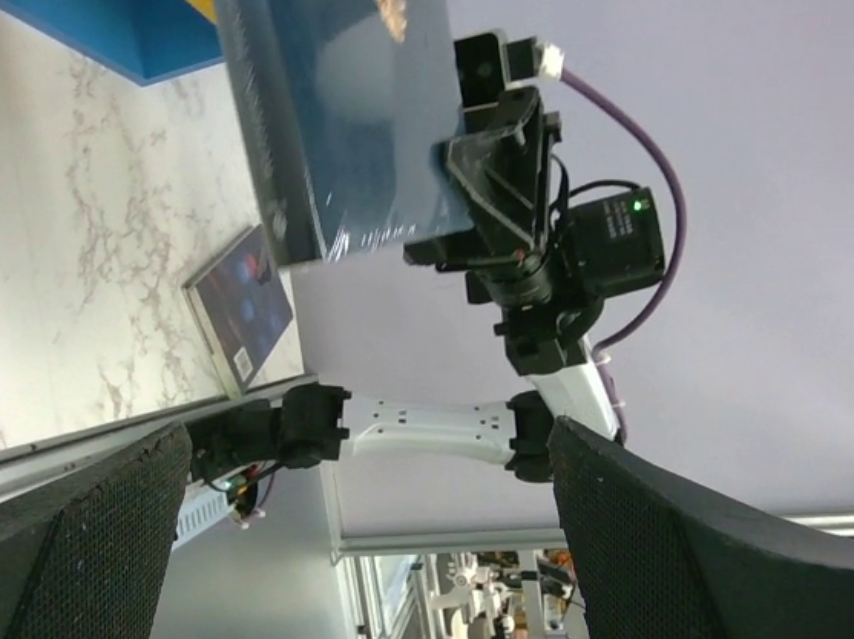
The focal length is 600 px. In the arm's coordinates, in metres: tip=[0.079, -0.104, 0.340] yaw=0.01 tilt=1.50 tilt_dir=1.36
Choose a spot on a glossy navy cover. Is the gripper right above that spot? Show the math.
Glossy navy cover: at (344, 80)
Spot straight below the gripper: left of the image
Gap right in the image: about -0.003 m
Gap up in the image: about 0.128 m
Image right, in the arm's axes = (cos(yaw), sin(yaw)) = (cos(0.01), sin(0.01)) = (1.000, 0.010)
Image up, in the arm's axes = (-sin(yaw), cos(yaw)) = (-0.010, 1.000)
Move = gap right * image right + gap up * image up = -0.003 * (1.000, 0.010) + 0.128 * (-0.010, 1.000) = (-0.004, 0.128) m
Goal = tip + move = (0.079, -0.104) + (-0.004, 0.128) = (0.075, 0.024) m
Distance to move = sqrt((-0.004)^2 + 0.128^2) = 0.128 m
Lined up (within 0.02 m)? 0.128 >= 0.02, so no
